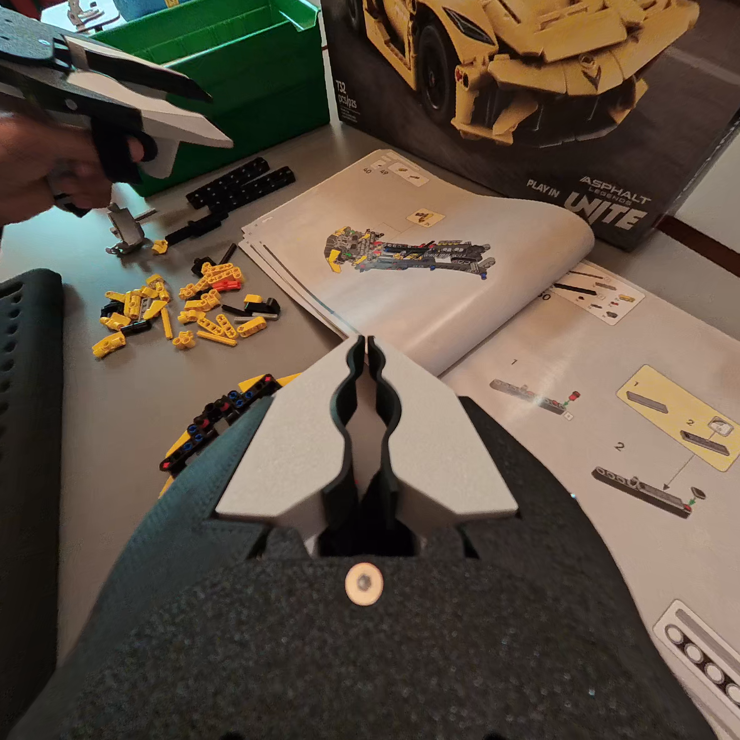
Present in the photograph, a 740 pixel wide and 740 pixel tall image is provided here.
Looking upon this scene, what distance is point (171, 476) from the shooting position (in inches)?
7.87

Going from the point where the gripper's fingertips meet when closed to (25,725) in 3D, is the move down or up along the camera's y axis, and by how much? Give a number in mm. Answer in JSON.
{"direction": "down", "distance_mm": 61}

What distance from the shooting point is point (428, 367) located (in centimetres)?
20.0

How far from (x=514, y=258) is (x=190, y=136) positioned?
26.7 centimetres

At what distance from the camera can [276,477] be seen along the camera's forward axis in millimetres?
71

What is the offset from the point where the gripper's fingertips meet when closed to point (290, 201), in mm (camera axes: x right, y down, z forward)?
(-87, -171, 190)

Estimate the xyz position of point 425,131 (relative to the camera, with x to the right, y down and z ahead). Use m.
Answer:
(0.057, -0.246, 0.320)

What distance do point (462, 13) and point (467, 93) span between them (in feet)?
0.154

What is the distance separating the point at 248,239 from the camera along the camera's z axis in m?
0.323

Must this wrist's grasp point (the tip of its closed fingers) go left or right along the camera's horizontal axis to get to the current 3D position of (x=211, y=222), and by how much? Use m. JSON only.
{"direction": "left", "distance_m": 0.171}

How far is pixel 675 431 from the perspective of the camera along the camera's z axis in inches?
7.12

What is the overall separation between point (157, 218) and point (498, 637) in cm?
47.3

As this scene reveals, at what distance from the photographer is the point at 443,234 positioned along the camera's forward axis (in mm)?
261

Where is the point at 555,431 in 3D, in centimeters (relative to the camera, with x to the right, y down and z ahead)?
(11.3, 3.8, 19.0)

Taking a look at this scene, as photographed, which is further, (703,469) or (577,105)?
(577,105)

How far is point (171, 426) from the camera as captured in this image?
231mm

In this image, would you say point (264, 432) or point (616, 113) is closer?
point (264, 432)

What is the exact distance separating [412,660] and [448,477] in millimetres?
35

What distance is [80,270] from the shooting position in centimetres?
33.8

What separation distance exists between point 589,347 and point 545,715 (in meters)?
0.224

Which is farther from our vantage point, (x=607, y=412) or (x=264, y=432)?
(x=607, y=412)

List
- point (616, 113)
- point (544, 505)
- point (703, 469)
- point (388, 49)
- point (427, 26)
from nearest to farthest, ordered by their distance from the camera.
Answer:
point (544, 505), point (703, 469), point (616, 113), point (427, 26), point (388, 49)

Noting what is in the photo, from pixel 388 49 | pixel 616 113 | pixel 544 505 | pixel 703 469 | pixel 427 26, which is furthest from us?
pixel 388 49

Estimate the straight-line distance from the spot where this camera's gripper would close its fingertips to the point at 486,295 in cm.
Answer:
10.4

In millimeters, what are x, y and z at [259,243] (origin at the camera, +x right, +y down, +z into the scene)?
(-113, -129, 316)

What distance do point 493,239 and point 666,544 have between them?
205 mm

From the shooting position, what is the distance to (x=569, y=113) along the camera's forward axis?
0.725ft
